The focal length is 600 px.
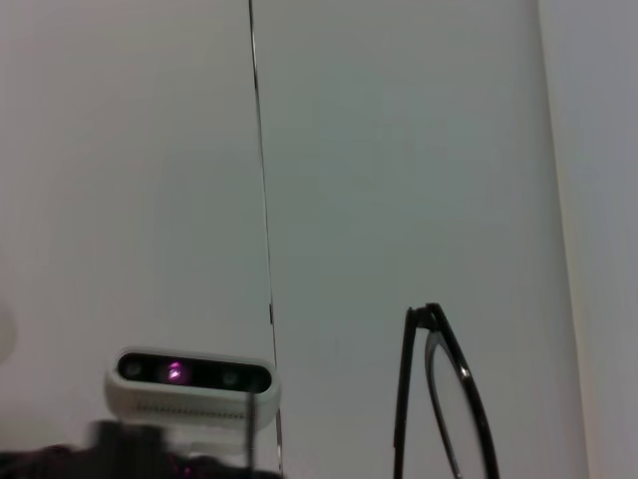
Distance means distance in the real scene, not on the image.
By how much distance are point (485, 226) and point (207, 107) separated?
0.390 metres

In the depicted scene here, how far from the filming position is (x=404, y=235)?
0.779 meters

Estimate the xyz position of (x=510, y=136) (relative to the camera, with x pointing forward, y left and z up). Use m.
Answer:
(0.817, -0.249, 0.141)

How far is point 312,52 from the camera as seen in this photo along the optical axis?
790mm

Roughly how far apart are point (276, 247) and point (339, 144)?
0.158 metres

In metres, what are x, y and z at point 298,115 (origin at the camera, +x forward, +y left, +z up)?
(0.777, 0.035, 0.162)

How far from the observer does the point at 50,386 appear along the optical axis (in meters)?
0.698

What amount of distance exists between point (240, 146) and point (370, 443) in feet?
1.325

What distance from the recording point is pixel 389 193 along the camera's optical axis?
78.3 centimetres

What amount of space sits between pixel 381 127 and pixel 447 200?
0.423 ft

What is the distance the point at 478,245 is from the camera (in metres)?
0.792

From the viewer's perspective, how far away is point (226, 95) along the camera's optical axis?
0.767 m

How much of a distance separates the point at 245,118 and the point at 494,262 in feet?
1.223

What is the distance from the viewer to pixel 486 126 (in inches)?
32.04

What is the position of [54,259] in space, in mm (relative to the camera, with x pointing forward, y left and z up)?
(712, 317, -22)

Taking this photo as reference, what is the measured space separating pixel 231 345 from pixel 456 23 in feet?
1.711

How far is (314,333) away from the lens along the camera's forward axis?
750 millimetres

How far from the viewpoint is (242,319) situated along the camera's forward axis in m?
0.739
